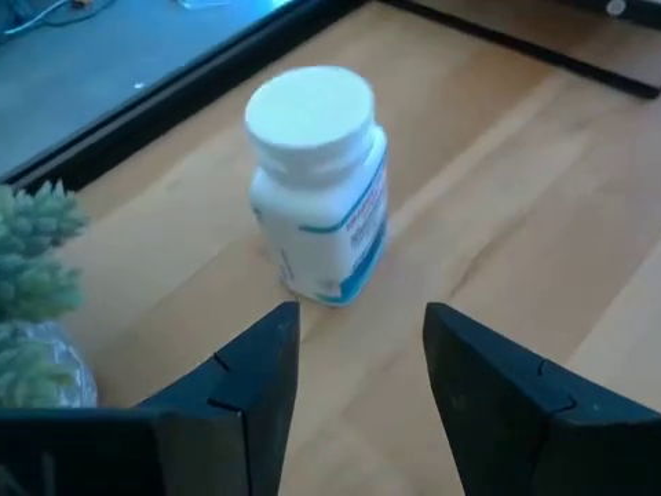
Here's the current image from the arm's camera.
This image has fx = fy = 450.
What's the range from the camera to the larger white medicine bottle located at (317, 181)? 0.136 m
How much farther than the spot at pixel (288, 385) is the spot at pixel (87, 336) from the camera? 0.101 m
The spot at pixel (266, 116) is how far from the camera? 0.135 m
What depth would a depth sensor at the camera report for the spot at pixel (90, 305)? 0.203 m
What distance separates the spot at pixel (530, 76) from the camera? 0.268 m
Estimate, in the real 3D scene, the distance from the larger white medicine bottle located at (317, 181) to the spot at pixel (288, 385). 0.066 m
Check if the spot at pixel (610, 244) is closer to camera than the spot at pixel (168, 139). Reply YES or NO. YES
